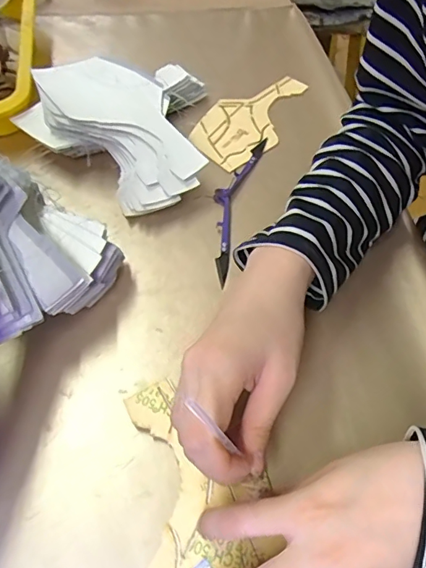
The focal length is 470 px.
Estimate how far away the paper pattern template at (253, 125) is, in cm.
51.0
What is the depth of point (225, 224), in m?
0.429
